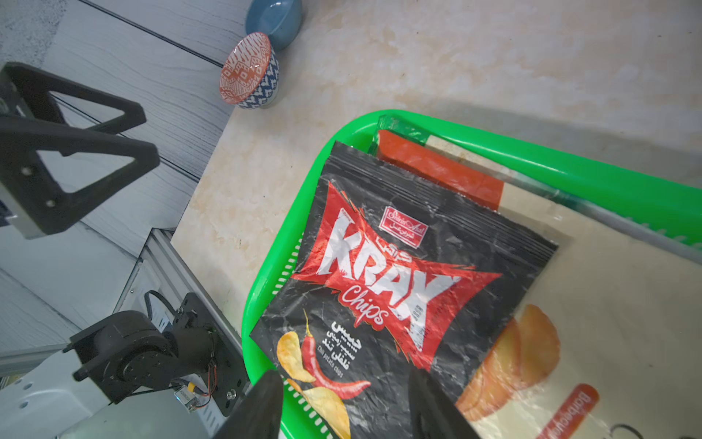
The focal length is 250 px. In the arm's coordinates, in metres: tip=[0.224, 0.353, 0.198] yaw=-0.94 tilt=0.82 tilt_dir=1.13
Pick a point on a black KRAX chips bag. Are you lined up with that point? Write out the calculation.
Black KRAX chips bag: pixel (406, 288)
Spot straight below the gripper: (406, 340)
Error right in the picture: about 0.003 m
Error up in the picture: about 0.033 m
Picture right, in the arm's axes = (cos(yaw), sin(yaw)) = (cos(-0.94), sin(-0.94)) = (0.590, -0.808)
Picture up, in the arm's axes = (-sin(yaw), cos(yaw)) = (0.808, 0.590)
Move = error right * picture right + error up * picture up = 0.003 * (0.590, -0.808) + 0.033 * (0.808, 0.590) = (0.028, 0.017) m
Goal = tip + move = (0.224, 0.353) + (0.028, 0.017) = (0.252, 0.370) m
Distance to move = sqrt(0.028^2 + 0.017^2) = 0.033 m
Lined up (within 0.02 m)? 0.033 >= 0.02, so no
